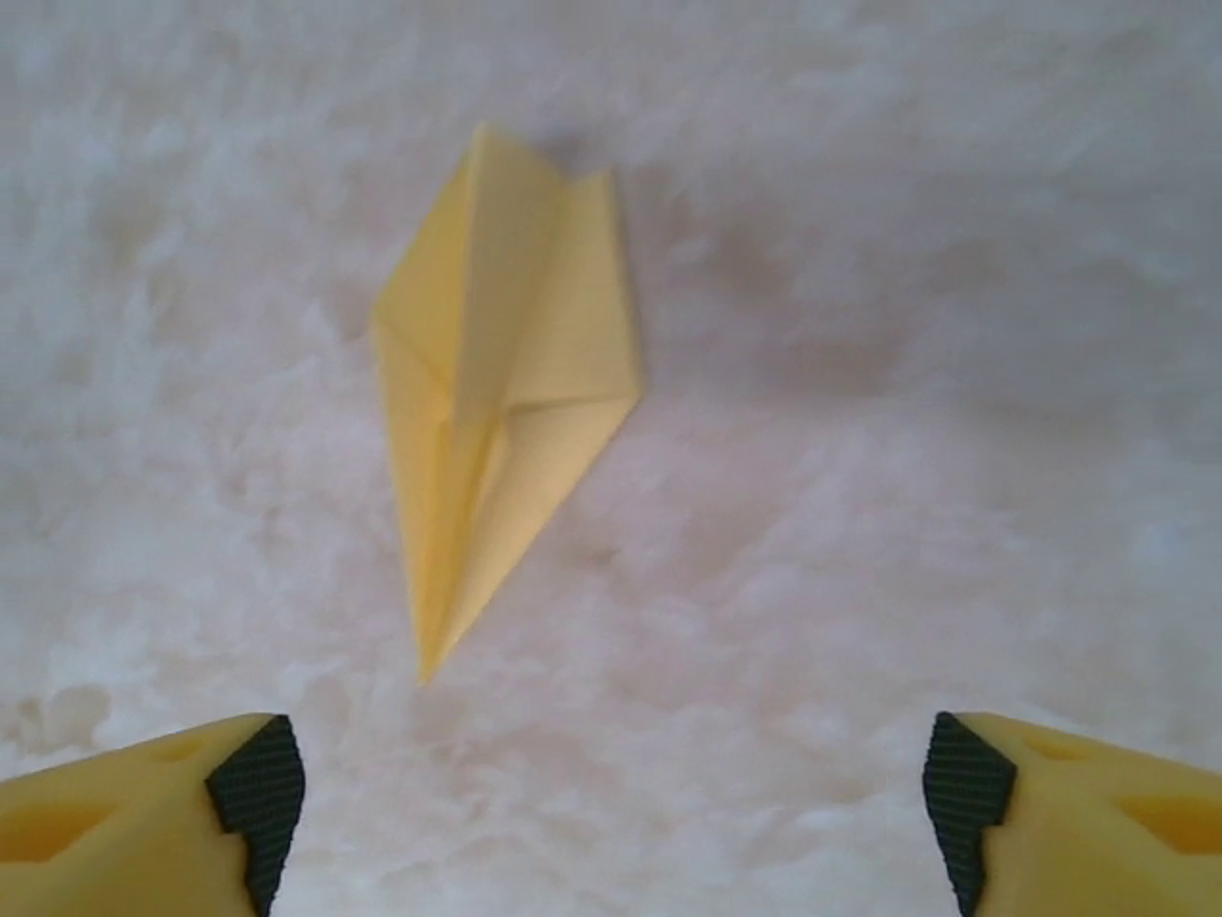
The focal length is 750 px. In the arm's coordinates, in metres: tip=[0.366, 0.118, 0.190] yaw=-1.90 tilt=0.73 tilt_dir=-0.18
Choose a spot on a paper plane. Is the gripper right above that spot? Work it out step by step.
Paper plane: pixel (503, 329)
Where the gripper would land: (679, 699)
Error right in the picture ≈ -0.061 m
Error up in the picture ≈ 0.136 m
Picture right, in the arm's axes = (cos(yaw), sin(yaw)) = (cos(-1.90), sin(-1.90)) = (-0.323, -0.946)
Picture up, in the arm's axes = (-sin(yaw), cos(yaw)) = (0.946, -0.323)
Move = error right × picture right + error up × picture up = -0.061 × (-0.323, -0.946) + 0.136 × (0.946, -0.323) = (0.148, 0.014) m
New position = tip + move = (0.366, 0.118) + (0.148, 0.014) = (0.514, 0.132) m
Distance to move = √(0.148² + 0.014²) = 0.149 m
Lined up (within 0.02 m)? 0.149 ≥ 0.02, so no
